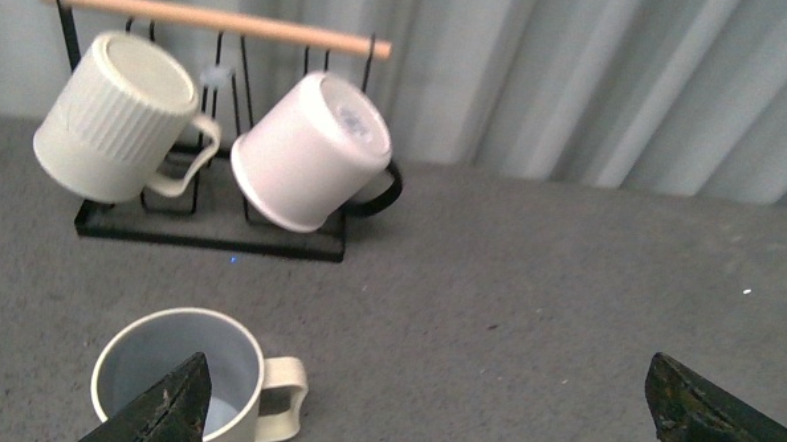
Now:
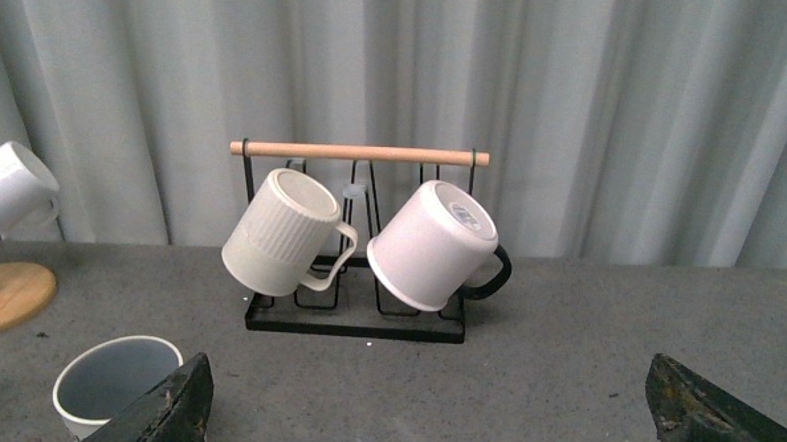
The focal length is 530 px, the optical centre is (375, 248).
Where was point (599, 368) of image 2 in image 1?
[481, 295]
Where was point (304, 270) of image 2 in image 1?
[151, 170]
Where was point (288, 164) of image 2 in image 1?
[128, 24]
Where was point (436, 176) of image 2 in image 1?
[325, 62]
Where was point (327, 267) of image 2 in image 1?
[186, 161]
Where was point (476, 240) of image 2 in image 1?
[365, 155]
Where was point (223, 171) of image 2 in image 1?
[39, 16]
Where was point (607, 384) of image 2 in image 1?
[487, 314]
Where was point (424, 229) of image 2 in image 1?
[303, 138]
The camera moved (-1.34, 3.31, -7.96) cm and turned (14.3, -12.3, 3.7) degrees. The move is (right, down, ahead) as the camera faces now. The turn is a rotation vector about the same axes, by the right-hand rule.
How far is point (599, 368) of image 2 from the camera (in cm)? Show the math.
Match in image 1: (481, 295)
Lens distortion: small
Without the rotation = (481, 295) rotated by (-14.3, 12.3, -3.7) degrees = (625, 431)
Parallax in y = 431 - 368 = 63 px
Pixels from centre = 431 - 248 = 183 px
Depth = (focal length * move down - pixels from centre * move ahead) / parallax = (530 * 3.31 - 183 * (-7.96)) / 63 = (1754.3 - (-1456.68)) / 63 = 3210.98 / 63 = 51.0 cm
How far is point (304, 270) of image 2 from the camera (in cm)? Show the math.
Match in image 1: (151, 170)
Lens distortion: small
Without the rotation = (151, 170) rotated by (-14.3, 12.3, -3.7) degrees = (276, 314)
Parallax in y = 314 - 270 = 44 px
Pixels from centre = 314 - 248 = 66 px
Depth = (focal length * move down - pixels from centre * move ahead) / parallax = (530 * 3.31 - 66 * (-7.96)) / 44 = (1754.3 - (-525.36)) / 44 = 2279.66 / 44 = 51.8 cm
